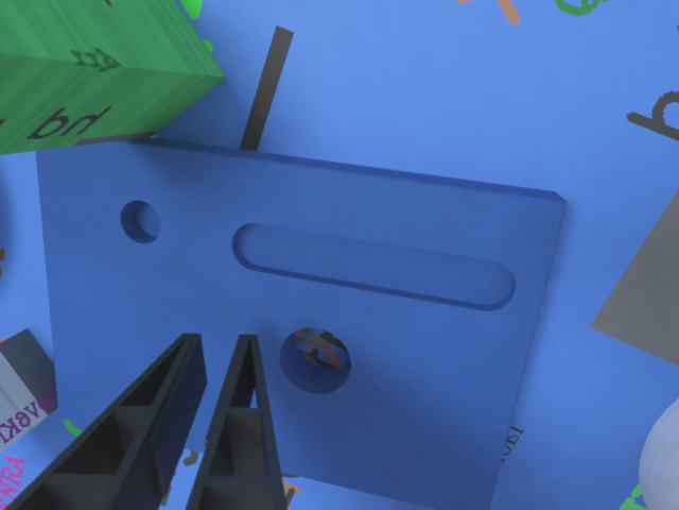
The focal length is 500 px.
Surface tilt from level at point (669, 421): 89°
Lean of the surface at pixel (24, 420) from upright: 0°
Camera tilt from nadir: 21°
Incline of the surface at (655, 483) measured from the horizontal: 89°
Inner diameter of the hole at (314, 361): 2.1 centimetres
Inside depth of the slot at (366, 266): 0.4 centimetres
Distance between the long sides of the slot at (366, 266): 1.4 centimetres
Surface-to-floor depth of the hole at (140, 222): 0.7 centimetres
